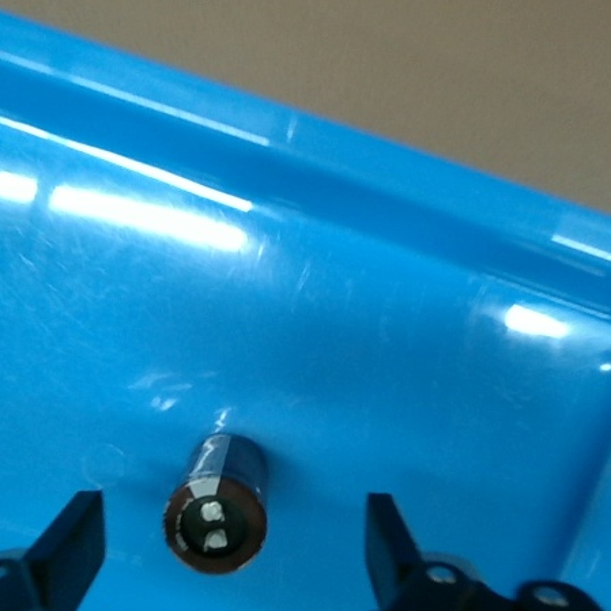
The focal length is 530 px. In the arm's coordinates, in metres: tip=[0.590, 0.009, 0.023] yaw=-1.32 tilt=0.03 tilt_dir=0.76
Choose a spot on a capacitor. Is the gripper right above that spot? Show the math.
Capacitor: at (218, 505)
Going straight down, the gripper lands at: (233, 530)
Error right in the image ~ -0.003 m
Error up in the image ~ 0.014 m
Image right, in the arm's axes = (cos(yaw), sin(yaw)) = (cos(-1.32), sin(-1.32)) = (0.248, -0.969)
Image up, in the arm's axes = (-sin(yaw), cos(yaw)) = (0.969, 0.248)
Move = error right * image right + error up * image up = -0.003 * (0.248, -0.969) + 0.014 * (0.969, 0.248) = (0.013, 0.006) m
Target = tip + move = (0.590, 0.009) + (0.013, 0.006) = (0.603, 0.015) m
Distance to move = sqrt(0.013**2 + 0.006**2) = 0.014 m
Lined up (within 0.02 m)? 0.014 < 0.02, so yes
